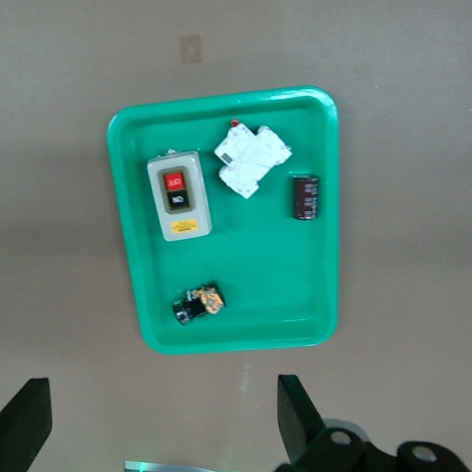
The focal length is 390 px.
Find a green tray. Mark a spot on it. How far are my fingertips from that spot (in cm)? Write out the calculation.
Where the fingertips would meet: pixel (166, 383), depth ≈ 16.4 cm
Green tray: pixel (272, 261), depth ≈ 50.7 cm
Ahead = object depth − fingertip depth = 50.7 − 16.4 = 34.3 cm
Right of the fingertips ≈ 11.8 cm
Down from the fingertips ≈ -3.2 cm
Total distance = √(ahead² + right² + down²) = √(34.3² + 11.8² + (-3.2)²) = 36.4 cm
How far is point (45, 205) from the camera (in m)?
0.504
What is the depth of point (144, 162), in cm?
47.4
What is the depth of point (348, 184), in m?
0.468
